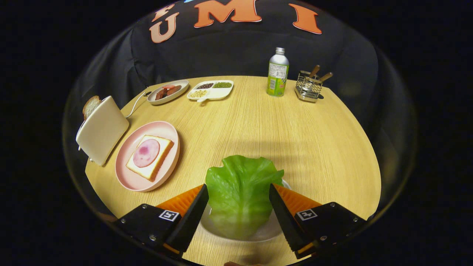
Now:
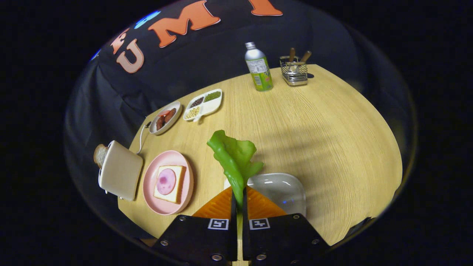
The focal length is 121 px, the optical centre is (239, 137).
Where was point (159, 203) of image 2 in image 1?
[129, 175]
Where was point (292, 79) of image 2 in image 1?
[304, 93]
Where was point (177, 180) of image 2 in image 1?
[159, 155]
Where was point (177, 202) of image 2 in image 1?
[151, 179]
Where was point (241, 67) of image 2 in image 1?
[259, 69]
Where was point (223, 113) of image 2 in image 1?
[228, 103]
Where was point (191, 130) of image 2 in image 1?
[191, 109]
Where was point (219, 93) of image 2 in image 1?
[230, 84]
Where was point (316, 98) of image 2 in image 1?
[320, 116]
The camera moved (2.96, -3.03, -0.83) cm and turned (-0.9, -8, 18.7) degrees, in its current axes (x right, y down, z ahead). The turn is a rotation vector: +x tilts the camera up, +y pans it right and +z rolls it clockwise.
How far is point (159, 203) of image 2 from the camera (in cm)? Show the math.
Same point in image 1: (129, 175)
Lens distortion: too large to triangulate
Depth by eye ≈ 21.9 cm
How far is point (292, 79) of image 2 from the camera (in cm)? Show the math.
Same point in image 1: (304, 93)
Lens distortion: too large to triangulate
Depth by eye ≈ 31.3 cm
